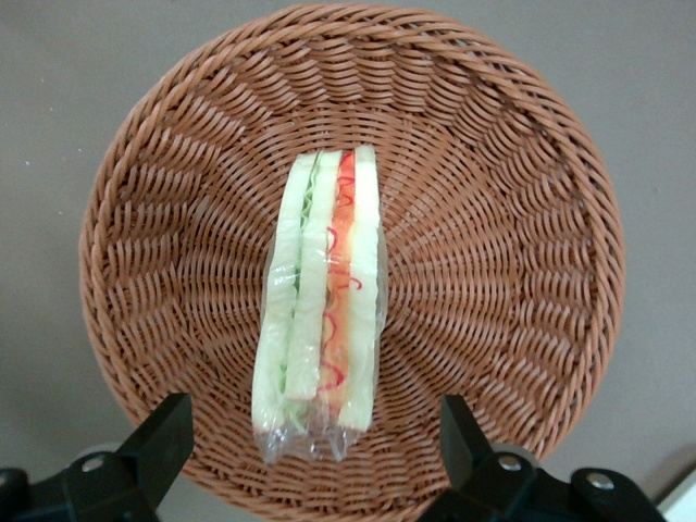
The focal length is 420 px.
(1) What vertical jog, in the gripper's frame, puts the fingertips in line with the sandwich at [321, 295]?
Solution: up: 38 mm
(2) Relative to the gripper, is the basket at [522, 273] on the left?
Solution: nope
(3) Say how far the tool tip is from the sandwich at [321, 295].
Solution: about 43 mm
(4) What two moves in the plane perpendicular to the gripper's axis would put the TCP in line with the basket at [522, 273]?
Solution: right: 121 mm, up: 31 mm
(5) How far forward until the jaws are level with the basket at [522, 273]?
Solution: about 108 mm
